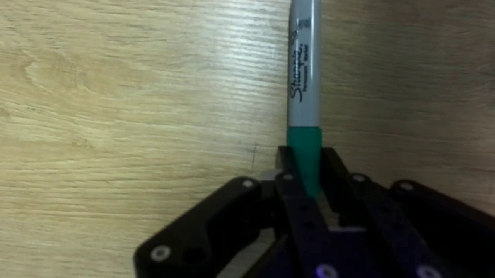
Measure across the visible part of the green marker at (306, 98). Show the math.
Physical size ≈ 1.8 cm
Edges: (288, 98), (319, 98)
Size in the image = 319 - 288 = 31 px
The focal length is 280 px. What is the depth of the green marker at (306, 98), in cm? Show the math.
Depth = focal length × physical size / size in the image = 280 × 1.8 / 31 = 16.3 cm
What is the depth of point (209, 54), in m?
0.181
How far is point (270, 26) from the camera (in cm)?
17.9
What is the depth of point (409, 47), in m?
0.179
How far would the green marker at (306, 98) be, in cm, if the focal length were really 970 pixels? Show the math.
Depth = focal length × physical size / size in the image = 970 × 1.8 / 31 = 56.3 cm
